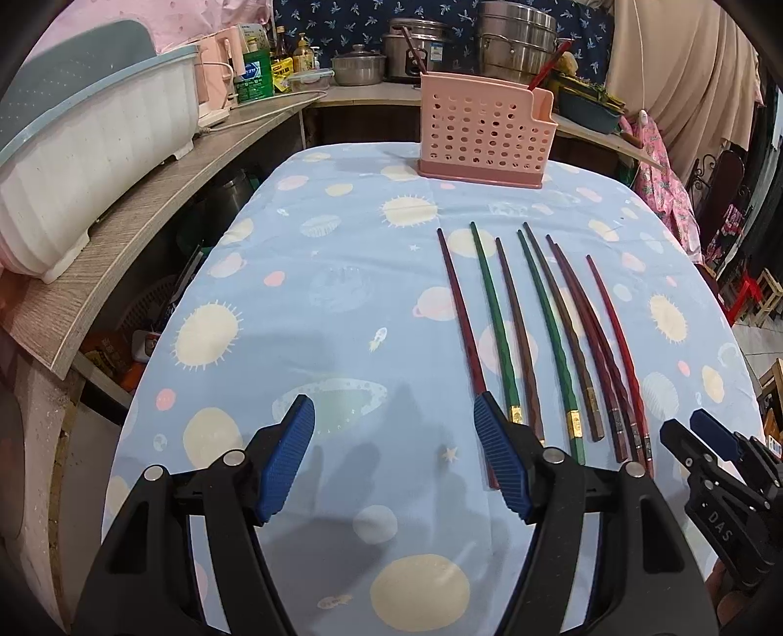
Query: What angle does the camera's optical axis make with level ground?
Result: Approx. 52 deg.
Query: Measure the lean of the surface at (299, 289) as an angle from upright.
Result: Approx. 90 deg.
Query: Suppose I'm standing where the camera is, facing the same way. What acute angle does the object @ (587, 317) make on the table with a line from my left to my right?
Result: Approx. 88 deg.
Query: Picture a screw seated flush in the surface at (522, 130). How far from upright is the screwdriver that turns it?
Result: Approx. 87 deg.
